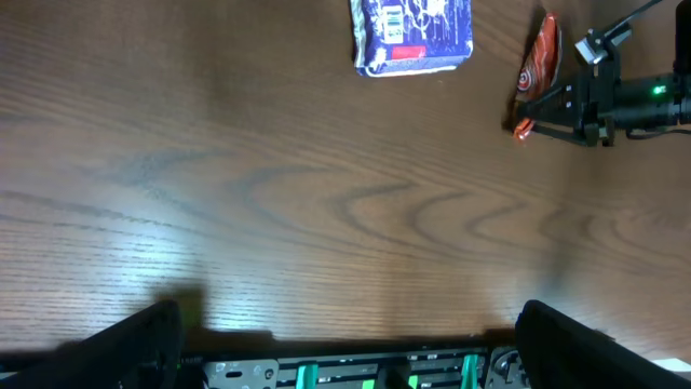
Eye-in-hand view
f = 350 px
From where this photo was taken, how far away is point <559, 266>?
Roughly 22 in from the viewpoint.
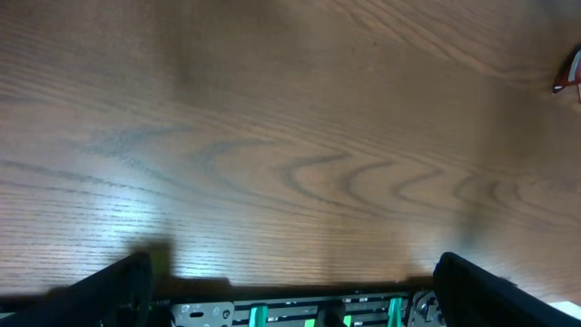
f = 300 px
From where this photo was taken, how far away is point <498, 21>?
Roughly 20 in from the viewpoint.
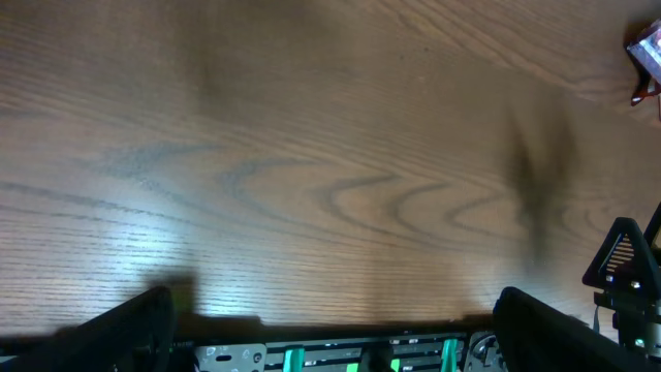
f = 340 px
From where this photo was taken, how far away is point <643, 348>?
Roughly 14 in from the viewpoint.
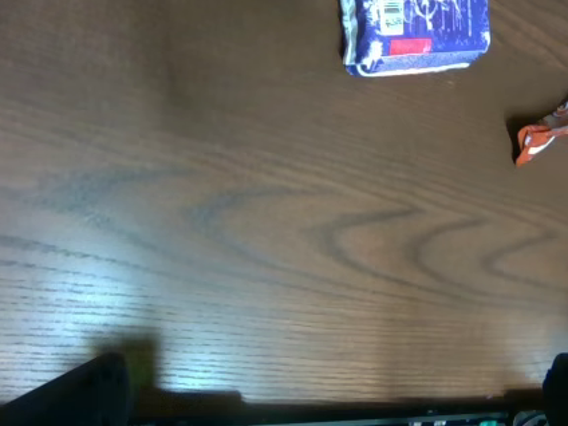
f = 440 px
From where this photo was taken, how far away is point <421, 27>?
Roughly 13 in from the viewpoint.
